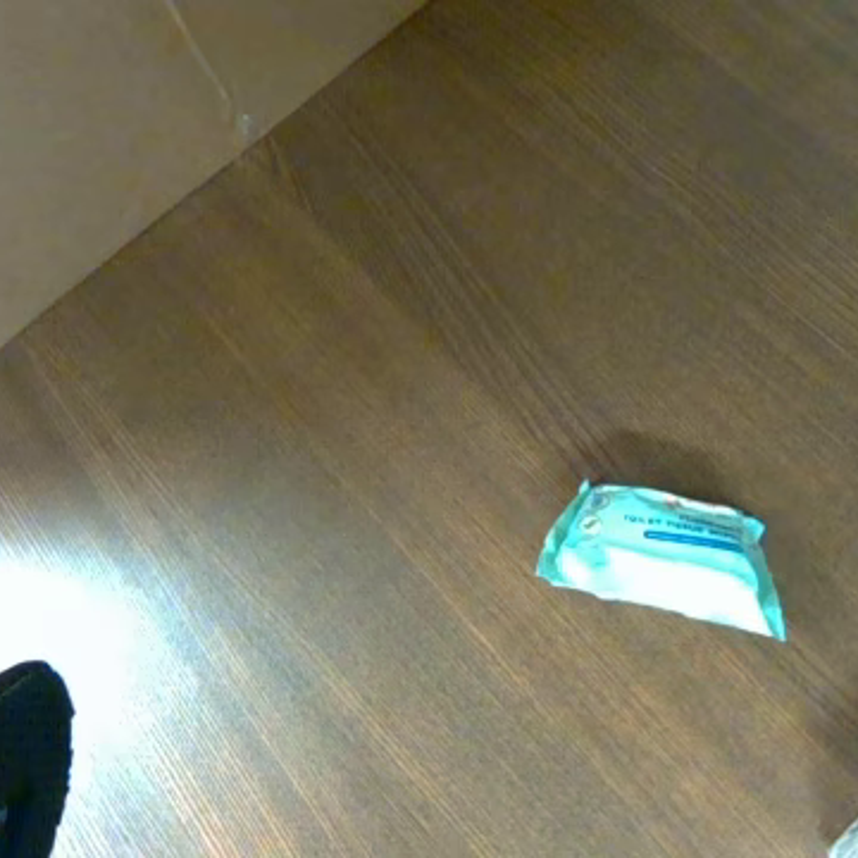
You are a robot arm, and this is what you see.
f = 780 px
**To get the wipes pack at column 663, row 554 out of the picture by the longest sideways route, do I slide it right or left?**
left

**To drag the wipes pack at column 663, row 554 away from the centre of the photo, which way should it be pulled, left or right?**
right

